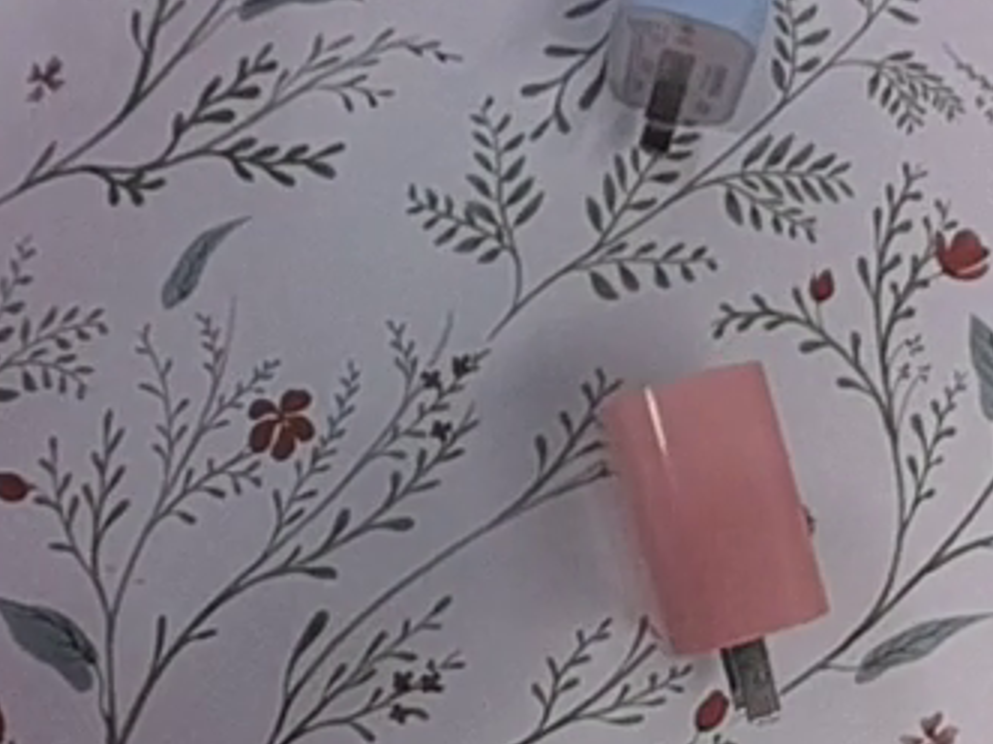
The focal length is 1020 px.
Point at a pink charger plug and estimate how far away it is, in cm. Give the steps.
Pixel: (697, 445)
Endpoints: (648, 568), (806, 522)
Apparent size = √((806 - 648)² + (568 - 522)²) = 165 px
Actual size ≈ 2.5 cm
Distance from the camera = focal length × actual size / apparent size = 1020 × 2.5 / 165 = 15.5 cm
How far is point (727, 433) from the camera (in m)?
0.15
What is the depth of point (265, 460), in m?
0.19
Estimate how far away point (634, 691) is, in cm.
18.8
